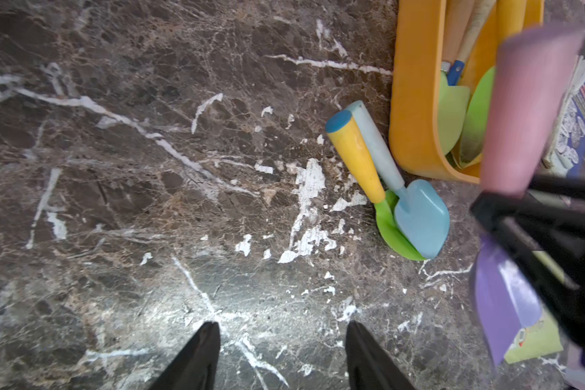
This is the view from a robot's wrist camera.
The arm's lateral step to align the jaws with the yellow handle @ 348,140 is 5.6 centimeters right.
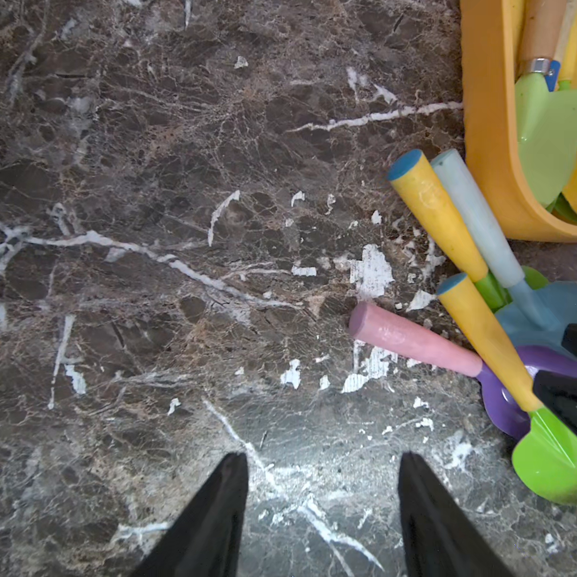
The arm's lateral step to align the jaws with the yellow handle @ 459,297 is 9.6 centimeters right.
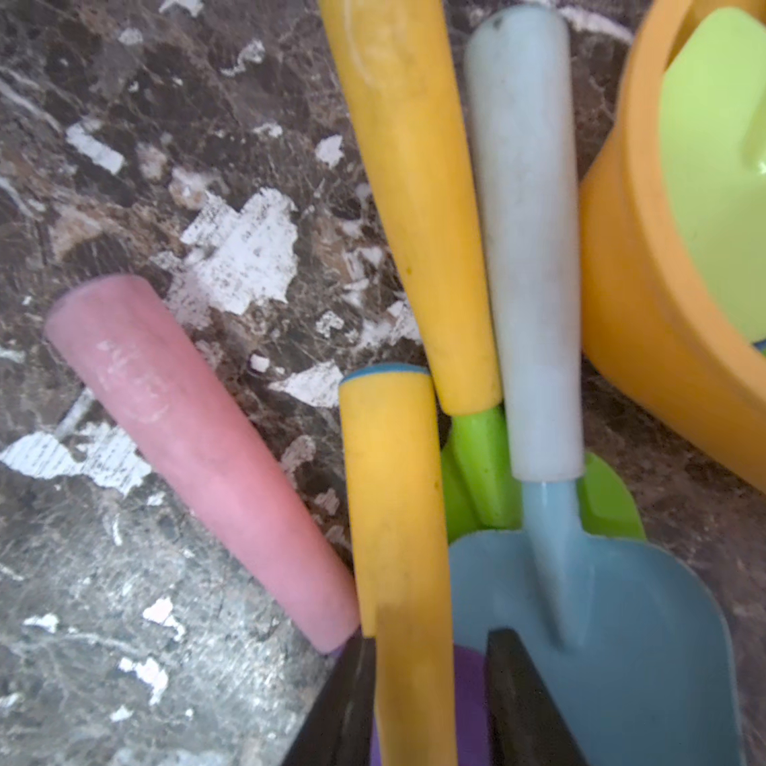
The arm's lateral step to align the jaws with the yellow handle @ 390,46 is 0.7 centimeters left.
